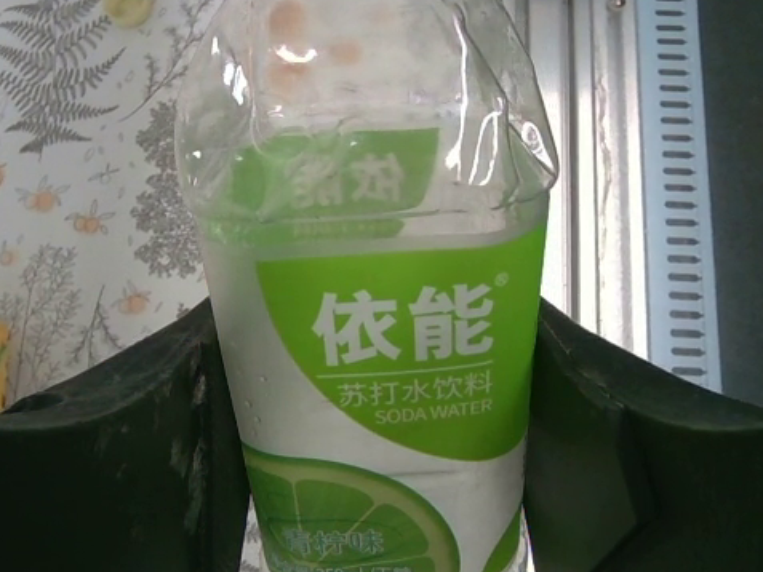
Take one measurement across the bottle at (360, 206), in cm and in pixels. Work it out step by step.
Physical size: about 5.2 cm
Edge pixels: (189, 206), (546, 206)
Apparent size = 546 - 189 = 357 px
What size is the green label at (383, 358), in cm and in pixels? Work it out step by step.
Physical size: about 3.6 cm
Edge pixels: (302, 369), (534, 340)
Apparent size = sqrt((534 - 302)^2 + (369 - 340)^2) = 234 px
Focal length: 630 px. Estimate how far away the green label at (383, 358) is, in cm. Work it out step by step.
Depth = focal length * physical size / apparent size = 630 * 3.6 / 234 = 9.7 cm
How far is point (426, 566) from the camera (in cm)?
10.8
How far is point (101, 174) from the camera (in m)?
0.410
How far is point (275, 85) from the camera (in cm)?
8.5
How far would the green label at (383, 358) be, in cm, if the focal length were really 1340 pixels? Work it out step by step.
Depth = focal length * physical size / apparent size = 1340 * 3.6 / 234 = 20.6 cm
